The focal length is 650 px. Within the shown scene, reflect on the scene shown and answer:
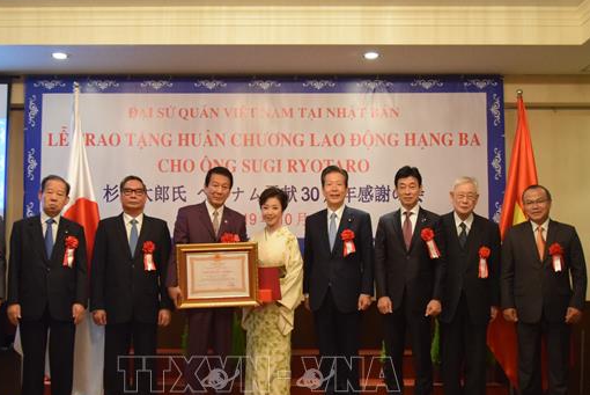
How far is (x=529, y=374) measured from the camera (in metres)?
4.17

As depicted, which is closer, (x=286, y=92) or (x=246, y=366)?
(x=246, y=366)

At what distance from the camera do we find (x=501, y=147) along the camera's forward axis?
5.79 metres

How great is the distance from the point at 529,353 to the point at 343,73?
9.41ft

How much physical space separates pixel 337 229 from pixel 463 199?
0.83 metres

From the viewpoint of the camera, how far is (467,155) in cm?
578

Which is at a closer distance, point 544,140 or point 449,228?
point 449,228

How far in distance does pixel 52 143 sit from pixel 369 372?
10.9ft

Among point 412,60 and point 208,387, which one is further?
point 412,60

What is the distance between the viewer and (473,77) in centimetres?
590

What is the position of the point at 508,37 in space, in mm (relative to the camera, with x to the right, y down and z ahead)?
(1647, -1233, 5167)

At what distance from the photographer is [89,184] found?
475 cm

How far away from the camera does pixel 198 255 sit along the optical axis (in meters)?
3.87

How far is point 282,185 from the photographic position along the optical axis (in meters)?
5.73

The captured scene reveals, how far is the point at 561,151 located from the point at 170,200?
363cm

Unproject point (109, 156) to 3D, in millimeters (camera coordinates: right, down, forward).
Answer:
(-1635, -357, 5650)

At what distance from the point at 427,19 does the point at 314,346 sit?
2884 mm

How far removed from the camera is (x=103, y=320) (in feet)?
12.7

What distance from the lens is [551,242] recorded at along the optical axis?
4217mm

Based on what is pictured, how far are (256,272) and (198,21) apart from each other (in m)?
2.23

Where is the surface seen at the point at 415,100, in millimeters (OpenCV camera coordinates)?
(1065, -857, 5839)
